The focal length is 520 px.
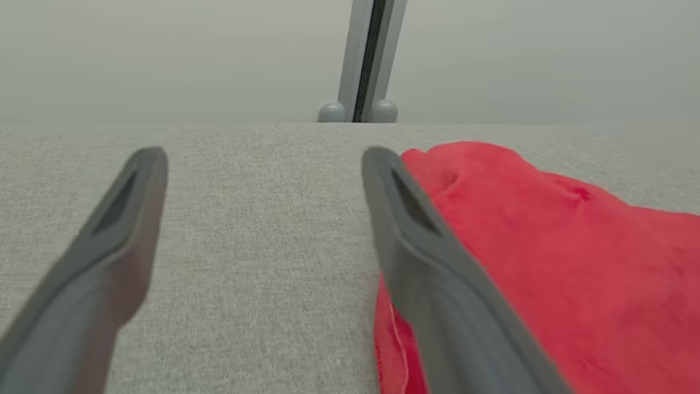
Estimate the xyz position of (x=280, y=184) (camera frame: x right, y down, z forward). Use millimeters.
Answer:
(-45, -8, 333)

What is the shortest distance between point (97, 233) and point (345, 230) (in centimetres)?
22.7

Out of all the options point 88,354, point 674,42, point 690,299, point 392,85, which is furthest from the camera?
point 674,42

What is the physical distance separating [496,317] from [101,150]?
0.332 meters

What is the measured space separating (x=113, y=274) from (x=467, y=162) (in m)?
0.223

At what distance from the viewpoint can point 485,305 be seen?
0.252 feet

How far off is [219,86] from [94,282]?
0.636 m

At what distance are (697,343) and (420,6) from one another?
554 millimetres

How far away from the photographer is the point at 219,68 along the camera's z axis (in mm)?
656

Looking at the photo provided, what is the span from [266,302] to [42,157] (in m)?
0.198

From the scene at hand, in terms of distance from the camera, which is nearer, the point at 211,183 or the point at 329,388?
the point at 329,388

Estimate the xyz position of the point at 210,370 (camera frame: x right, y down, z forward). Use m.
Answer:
(-0.057, 0.070, 0.214)

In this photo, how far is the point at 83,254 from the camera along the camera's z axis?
74 mm

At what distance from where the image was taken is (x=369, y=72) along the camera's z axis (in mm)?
759

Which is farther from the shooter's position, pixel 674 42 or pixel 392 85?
pixel 674 42

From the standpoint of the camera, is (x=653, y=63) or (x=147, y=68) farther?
(x=653, y=63)

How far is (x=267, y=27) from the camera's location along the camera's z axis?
0.643 m

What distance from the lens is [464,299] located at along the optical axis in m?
0.078

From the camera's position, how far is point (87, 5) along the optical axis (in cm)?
56.0

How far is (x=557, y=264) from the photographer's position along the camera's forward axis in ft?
0.863

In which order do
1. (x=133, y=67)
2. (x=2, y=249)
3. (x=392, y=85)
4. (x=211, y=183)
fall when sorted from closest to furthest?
(x=2, y=249), (x=211, y=183), (x=133, y=67), (x=392, y=85)

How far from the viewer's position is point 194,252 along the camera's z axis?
0.267m

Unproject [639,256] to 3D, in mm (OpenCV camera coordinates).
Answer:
(139, 28, 276)
